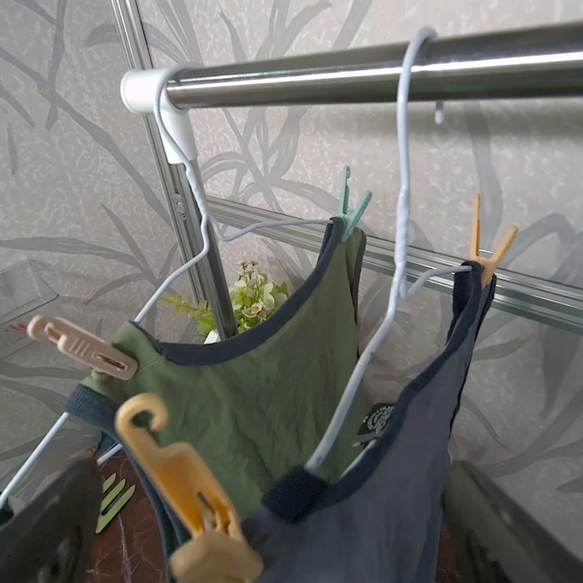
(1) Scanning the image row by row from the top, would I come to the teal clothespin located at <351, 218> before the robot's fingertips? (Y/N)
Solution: Y.
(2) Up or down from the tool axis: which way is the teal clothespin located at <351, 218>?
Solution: Down.
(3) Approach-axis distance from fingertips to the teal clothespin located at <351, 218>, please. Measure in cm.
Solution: 32.6 centimeters.
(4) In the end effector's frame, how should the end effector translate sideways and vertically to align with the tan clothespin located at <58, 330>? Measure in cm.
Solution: 11.5 centimeters to the left / 3.5 centimeters down.
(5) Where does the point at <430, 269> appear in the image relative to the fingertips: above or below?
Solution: Above.
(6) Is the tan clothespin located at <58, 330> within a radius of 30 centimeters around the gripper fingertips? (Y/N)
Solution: Y.
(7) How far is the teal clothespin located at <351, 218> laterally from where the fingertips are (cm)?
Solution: 8.6 centimeters to the right.
